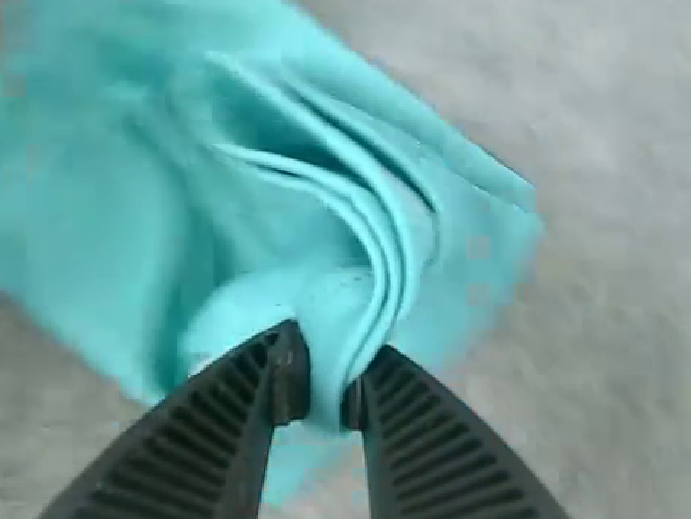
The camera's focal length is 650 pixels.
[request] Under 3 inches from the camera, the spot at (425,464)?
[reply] no
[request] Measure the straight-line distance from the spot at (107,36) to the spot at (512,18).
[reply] 6 inches
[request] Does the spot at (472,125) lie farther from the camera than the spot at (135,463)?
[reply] yes
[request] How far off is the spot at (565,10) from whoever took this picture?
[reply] 10 inches
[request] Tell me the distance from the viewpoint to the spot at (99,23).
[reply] 9 inches
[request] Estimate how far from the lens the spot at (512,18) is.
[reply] 9 inches
